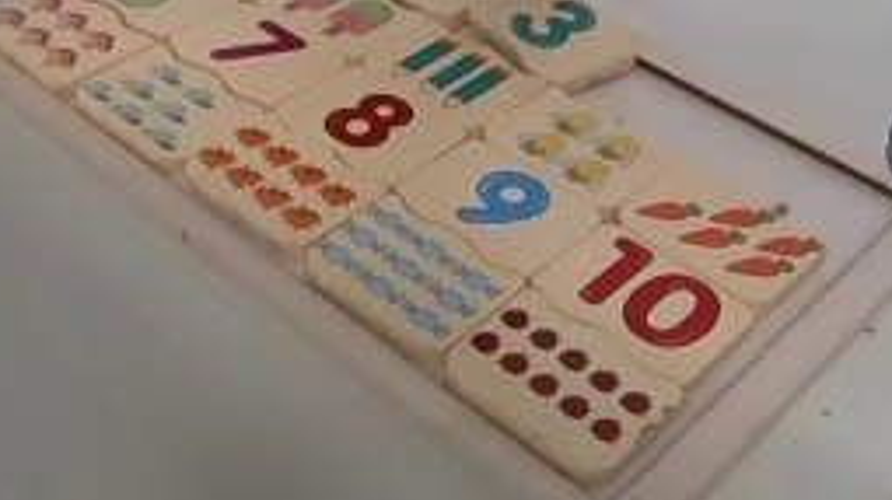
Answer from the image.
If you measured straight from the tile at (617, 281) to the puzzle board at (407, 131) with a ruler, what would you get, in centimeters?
5.8 cm
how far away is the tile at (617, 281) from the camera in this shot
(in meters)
I'd say 0.267 m.
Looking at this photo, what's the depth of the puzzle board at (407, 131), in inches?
The camera is 11.8 in from the puzzle board at (407, 131).
